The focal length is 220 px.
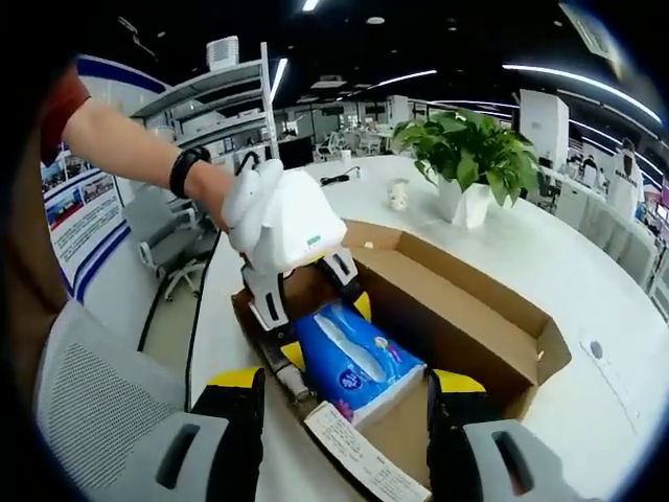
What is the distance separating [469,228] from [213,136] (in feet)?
7.94

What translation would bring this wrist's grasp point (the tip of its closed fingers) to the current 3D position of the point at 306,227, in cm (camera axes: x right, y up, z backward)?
(-3.5, 8.1, -0.4)

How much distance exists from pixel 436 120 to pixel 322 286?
0.44m

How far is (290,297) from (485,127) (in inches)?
19.69

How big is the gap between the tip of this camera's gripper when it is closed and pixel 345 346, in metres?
0.08

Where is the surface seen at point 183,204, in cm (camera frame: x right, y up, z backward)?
(-158.8, 64.6, -167.1)

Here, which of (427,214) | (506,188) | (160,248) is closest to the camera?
(506,188)

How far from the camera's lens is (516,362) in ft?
0.47

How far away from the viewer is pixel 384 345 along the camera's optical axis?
0.20 m

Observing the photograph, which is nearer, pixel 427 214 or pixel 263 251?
pixel 263 251

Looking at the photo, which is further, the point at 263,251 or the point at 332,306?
the point at 332,306

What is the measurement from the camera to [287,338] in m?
0.20

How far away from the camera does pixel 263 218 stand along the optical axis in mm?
122

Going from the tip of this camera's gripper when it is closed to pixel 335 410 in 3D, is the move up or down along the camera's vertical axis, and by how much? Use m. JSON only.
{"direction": "down", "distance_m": 0.057}

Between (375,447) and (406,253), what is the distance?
0.31 meters

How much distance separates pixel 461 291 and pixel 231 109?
4178 millimetres

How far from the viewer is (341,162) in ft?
4.41

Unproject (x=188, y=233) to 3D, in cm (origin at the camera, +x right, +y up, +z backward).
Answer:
(-135.8, 31.7, -154.8)

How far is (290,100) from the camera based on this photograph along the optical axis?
4.58 metres

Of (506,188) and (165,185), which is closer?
(165,185)

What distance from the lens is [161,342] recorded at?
1.17 m

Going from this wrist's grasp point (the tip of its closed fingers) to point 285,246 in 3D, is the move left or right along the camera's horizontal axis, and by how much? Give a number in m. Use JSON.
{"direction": "left", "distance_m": 0.047}

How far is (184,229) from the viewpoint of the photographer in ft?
5.39

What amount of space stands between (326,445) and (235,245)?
15.5 cm

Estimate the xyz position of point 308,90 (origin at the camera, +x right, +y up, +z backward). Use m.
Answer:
(-0.985, 4.887, -4.465)

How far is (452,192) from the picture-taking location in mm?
471

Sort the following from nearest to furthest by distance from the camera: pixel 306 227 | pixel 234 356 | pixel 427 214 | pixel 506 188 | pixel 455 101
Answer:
pixel 306 227
pixel 234 356
pixel 506 188
pixel 427 214
pixel 455 101
